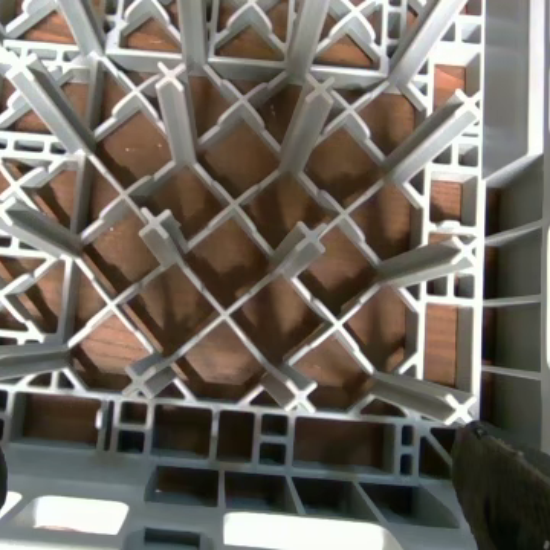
please estimate depth for the grey plastic grid rack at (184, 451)
Round it. Don't use digits.
Answer:
Ten inches.
What is the up/down distance the TCP must travel in the tool frame to align with the grey plastic grid rack? Round it. Don't use digits.
Answer:
Five inches down.
left or right of the jaws: the grey plastic grid rack
Answer:
Left.
